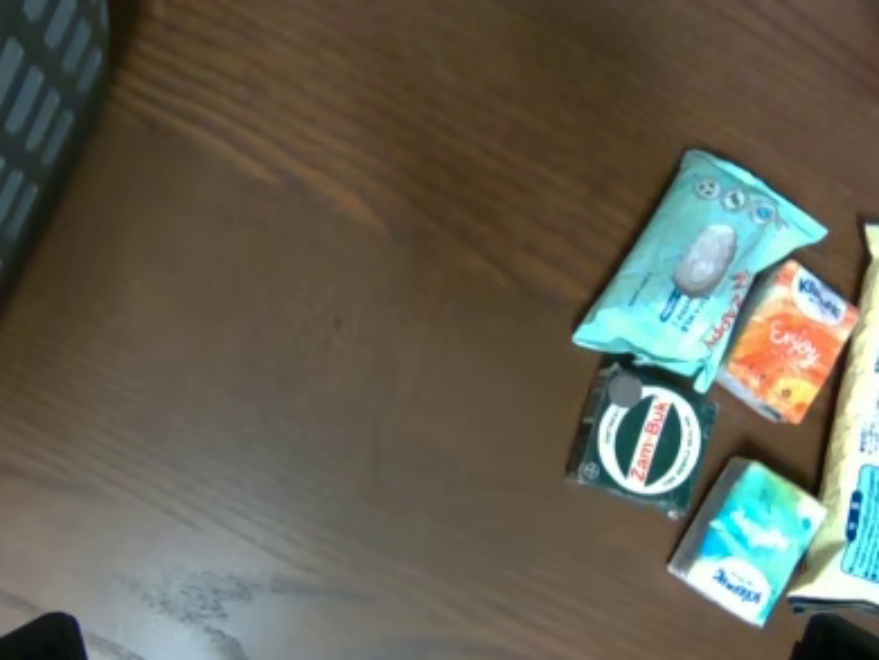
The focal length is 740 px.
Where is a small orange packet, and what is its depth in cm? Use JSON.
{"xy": [801, 320], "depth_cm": 38.1}
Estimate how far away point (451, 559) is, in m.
0.39
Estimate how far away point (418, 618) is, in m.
0.39
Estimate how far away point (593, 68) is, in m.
0.40
